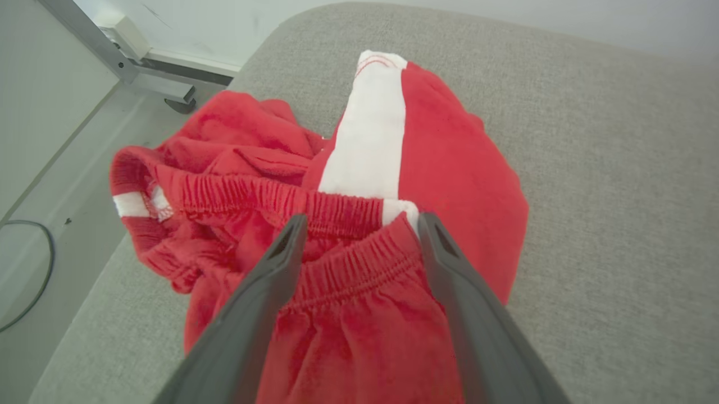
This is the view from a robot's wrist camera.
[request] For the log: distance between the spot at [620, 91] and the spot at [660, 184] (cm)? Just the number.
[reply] 7
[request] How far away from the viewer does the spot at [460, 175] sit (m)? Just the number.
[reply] 0.14
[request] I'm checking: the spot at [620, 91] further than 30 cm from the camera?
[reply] nope
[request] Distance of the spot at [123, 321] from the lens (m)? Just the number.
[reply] 0.14
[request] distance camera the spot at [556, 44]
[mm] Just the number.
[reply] 195
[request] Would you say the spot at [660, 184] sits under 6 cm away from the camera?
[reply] nope
